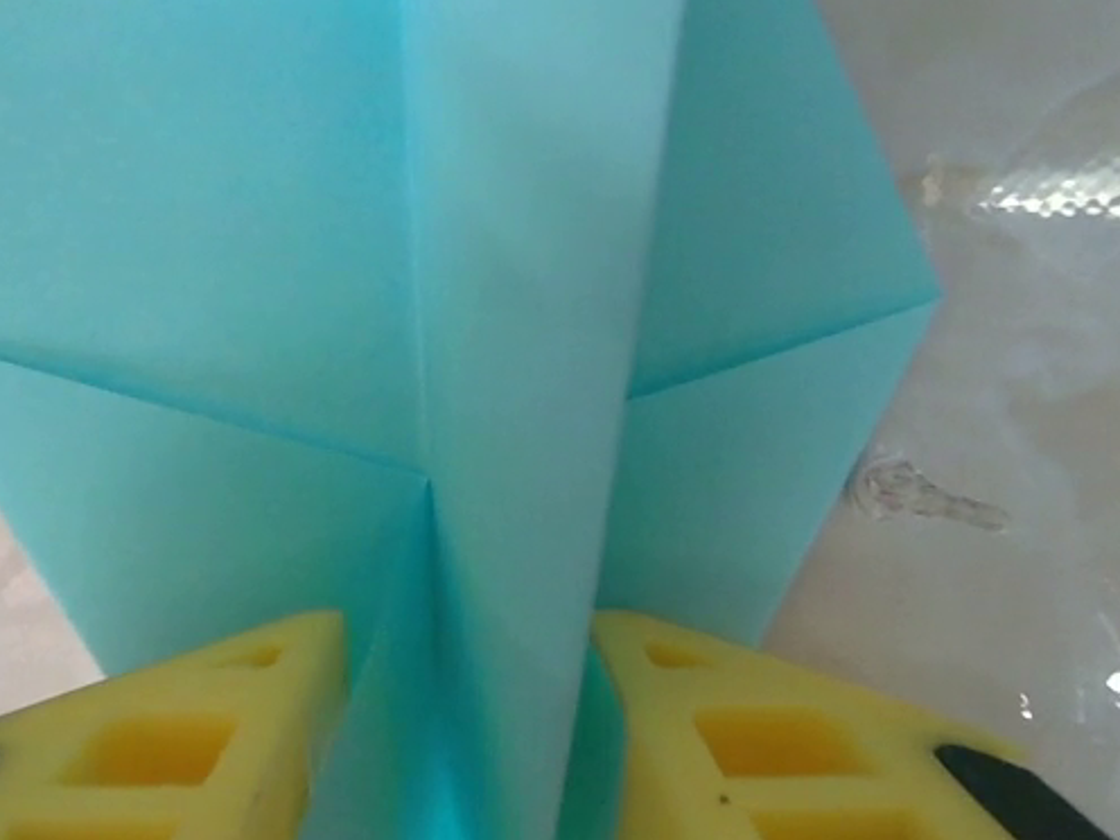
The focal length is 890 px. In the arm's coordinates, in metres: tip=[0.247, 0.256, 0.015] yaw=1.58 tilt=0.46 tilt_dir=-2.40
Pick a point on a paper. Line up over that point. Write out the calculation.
Paper: pixel (412, 251)
Where the gripper would land: (478, 635)
Offset right in the image ~ -0.010 m
Offset up in the image ~ 0.042 m
Image right, in the arm's axes = (cos(yaw), sin(yaw)) = (cos(1.58), sin(1.58)) = (-0.009, 1.000)
Image up, in the arm's axes = (-sin(yaw), cos(yaw)) = (-1.000, -0.009)
Move = offset right * image right + offset up * image up = -0.010 * (-0.009, 1.000) + 0.042 * (-1.000, -0.009) = (-0.042, -0.010) m
New position = tip + move = (0.247, 0.256) + (-0.042, -0.010) = (0.205, 0.246) m
Distance to move = sqrt((-0.042)**2 + (-0.010)**2) = 0.043 m
Lined up before the move (within 0.02 m)? 0.043 >= 0.02, so no
